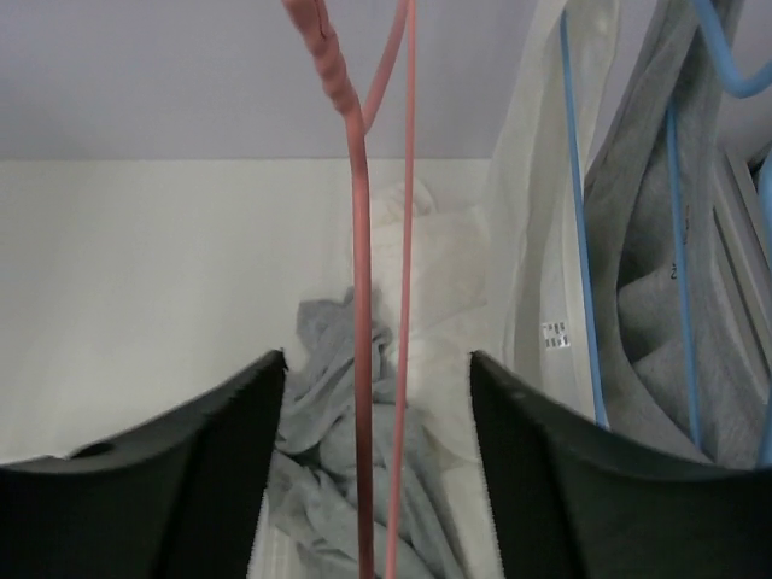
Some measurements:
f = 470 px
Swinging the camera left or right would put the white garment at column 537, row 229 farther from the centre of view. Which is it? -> Left
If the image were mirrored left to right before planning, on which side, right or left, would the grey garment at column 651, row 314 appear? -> Left
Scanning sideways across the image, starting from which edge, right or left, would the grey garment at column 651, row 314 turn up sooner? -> Right
